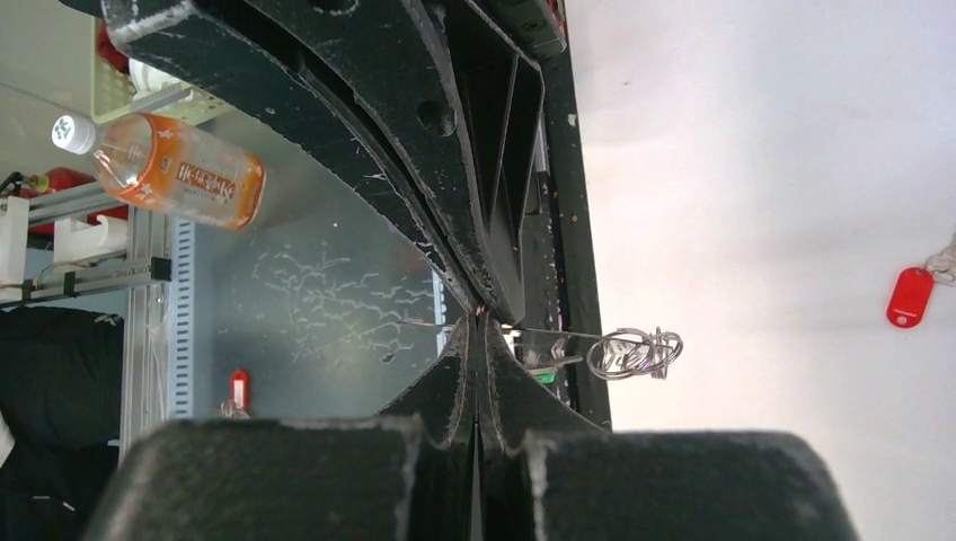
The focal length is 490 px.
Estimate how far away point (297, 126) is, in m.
0.102
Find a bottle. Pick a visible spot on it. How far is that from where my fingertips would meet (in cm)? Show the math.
Where the fingertips would meet: pixel (476, 326), depth ≈ 14.9 cm
Bottle: pixel (170, 169), depth ≈ 47.3 cm
Ahead = object depth - fingertip depth = 47.3 - 14.9 = 32.4 cm
Right of the fingertips ≈ -30.4 cm
Down from the fingertips ≈ -11.6 cm
Total distance = sqrt(ahead^2 + right^2 + down^2) = sqrt(32.4^2 + (-30.4)^2 + (-11.6)^2) = 45.9 cm
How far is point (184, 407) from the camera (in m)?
0.596
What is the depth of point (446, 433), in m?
0.067
